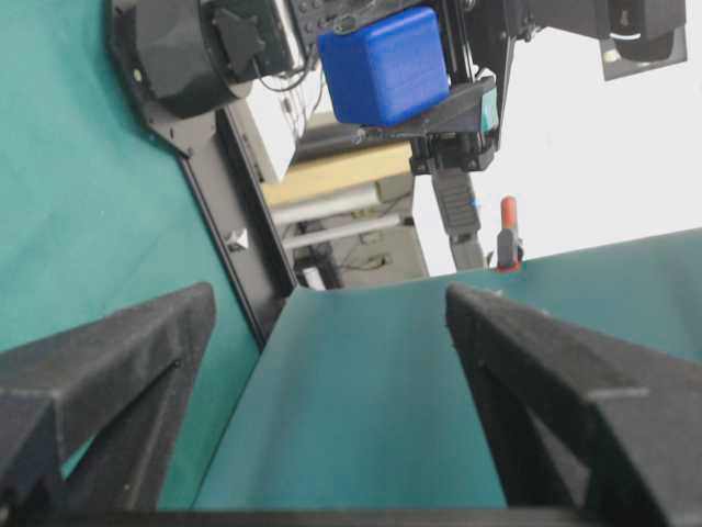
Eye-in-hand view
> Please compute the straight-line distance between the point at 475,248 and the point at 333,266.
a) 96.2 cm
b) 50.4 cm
b
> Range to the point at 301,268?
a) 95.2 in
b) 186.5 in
a
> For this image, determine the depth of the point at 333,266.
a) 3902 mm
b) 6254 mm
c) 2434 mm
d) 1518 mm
c
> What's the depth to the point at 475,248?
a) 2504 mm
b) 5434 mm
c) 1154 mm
a
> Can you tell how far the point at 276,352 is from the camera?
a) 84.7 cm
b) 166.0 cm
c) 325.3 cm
a
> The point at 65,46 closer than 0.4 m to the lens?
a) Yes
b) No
b
